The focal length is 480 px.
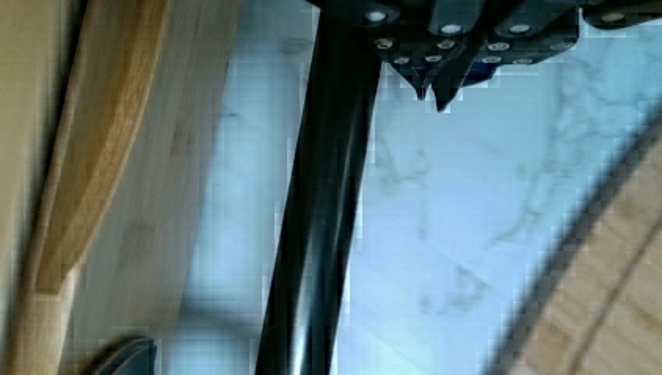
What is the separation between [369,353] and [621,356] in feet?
0.359

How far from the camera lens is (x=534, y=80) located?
0.781ft

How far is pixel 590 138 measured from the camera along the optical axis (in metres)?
0.236

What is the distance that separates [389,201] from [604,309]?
0.342 feet

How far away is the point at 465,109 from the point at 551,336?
110 mm

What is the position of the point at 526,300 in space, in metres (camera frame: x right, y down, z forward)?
(0.091, 0.052, 0.224)

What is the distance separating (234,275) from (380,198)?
77 millimetres

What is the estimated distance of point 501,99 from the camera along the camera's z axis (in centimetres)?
23.7

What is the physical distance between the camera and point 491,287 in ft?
0.746

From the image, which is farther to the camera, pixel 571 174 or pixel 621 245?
pixel 571 174

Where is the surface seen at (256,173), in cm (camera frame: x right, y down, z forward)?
(-3.5, -0.7, 22.7)

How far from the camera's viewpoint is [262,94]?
230 millimetres

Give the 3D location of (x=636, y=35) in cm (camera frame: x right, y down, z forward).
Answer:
(15.5, -7.7, 24.4)

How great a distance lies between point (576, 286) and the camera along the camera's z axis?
0.696 ft

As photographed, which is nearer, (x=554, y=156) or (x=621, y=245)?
(x=621, y=245)

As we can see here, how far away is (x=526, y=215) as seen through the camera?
0.760 ft

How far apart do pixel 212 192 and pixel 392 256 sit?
8.9 cm

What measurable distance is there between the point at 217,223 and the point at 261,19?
0.325 feet

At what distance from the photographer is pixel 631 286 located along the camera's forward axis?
21.1 centimetres

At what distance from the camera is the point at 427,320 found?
22.5 cm
